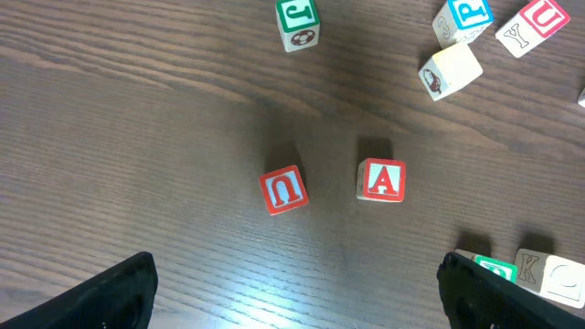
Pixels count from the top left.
Q1. How much do the fingers need to go left or right to get in line with the green-edged cube at (503, 266)?
1. 0.15 m to the left
2. 0.15 m to the right
A1. 2

Q2. What is the remaining forward travel for the fingers to reach the block at (297, 17)?
1. 0.09 m
2. 0.07 m
3. 0.13 m
4. 0.19 m
A2. 4

Q3. How far forward, along the gripper's axis, is the green-edged cube at (503, 266) from the tips of the jaws?
1. 0.17 m
2. 0.35 m
3. 0.09 m
4. 0.71 m
A3. 3

